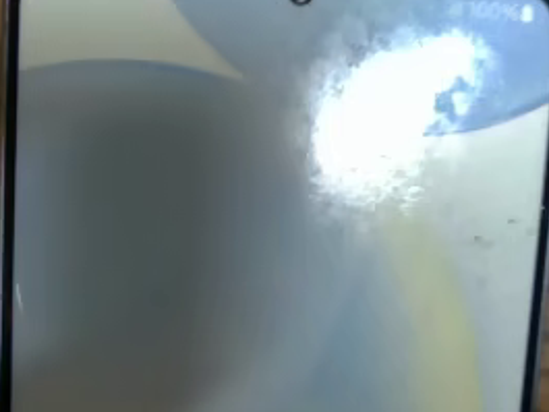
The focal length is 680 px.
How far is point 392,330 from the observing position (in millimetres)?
99

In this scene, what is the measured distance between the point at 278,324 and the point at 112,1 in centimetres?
5.0

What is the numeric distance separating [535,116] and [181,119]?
52mm

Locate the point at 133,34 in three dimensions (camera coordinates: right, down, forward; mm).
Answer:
(-19, -23, 93)

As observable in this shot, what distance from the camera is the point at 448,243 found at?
3.91 inches

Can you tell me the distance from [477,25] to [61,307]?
7.2cm

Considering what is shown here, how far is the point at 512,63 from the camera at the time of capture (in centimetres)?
9.9

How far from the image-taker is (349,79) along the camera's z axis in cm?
9.6

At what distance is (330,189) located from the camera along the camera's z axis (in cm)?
9.7

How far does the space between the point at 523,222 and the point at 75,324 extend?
0.221 feet

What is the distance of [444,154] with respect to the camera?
98mm

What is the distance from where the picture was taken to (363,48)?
0.10m

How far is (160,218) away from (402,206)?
35mm

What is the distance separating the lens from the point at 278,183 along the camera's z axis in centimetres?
9.6

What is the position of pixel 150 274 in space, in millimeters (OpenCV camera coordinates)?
(-18, 10, 95)

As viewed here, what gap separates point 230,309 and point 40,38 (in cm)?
4.5

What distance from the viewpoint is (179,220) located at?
9.5 cm

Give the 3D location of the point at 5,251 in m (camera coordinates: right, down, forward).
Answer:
(-0.038, 0.006, 0.094)
